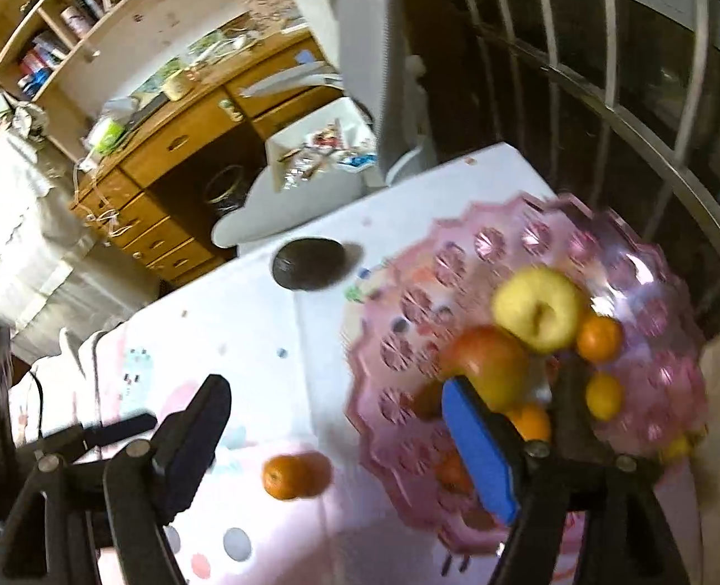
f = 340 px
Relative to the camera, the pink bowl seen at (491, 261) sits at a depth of 28 cm.
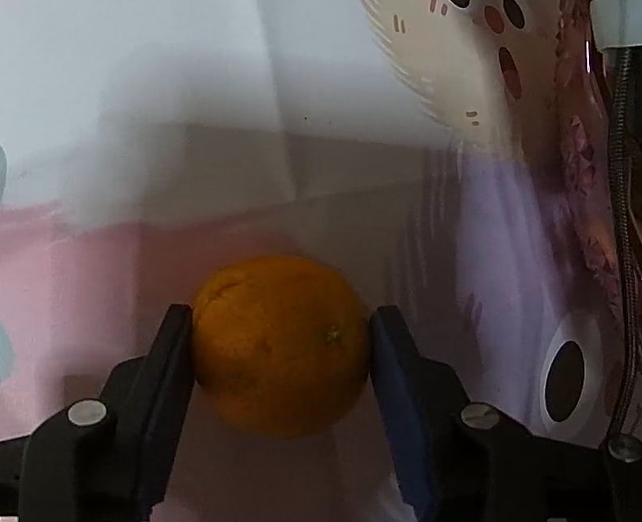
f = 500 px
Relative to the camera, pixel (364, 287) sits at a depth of 16 cm.
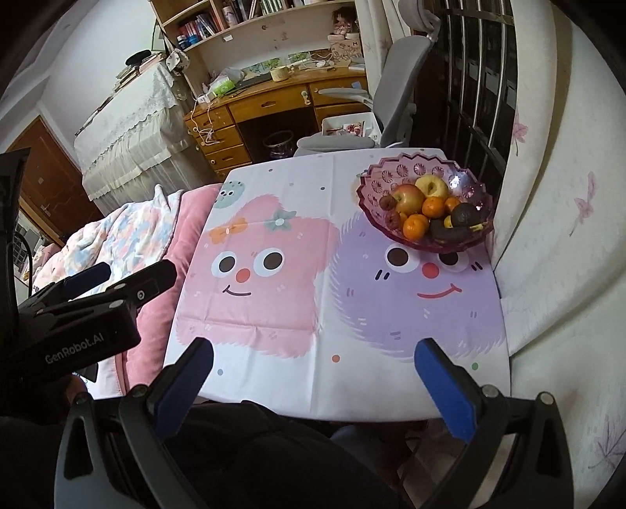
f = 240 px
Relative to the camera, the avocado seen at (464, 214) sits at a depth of 35 cm.
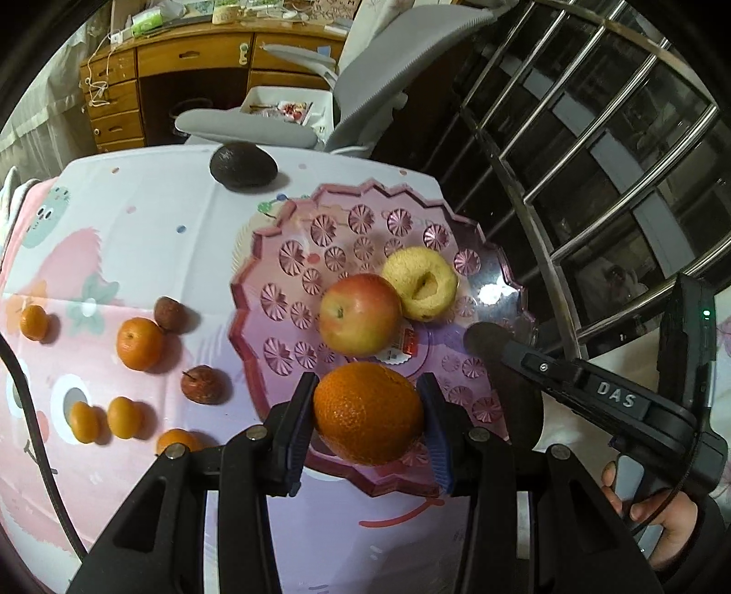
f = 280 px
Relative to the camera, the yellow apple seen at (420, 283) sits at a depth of 24 cm.
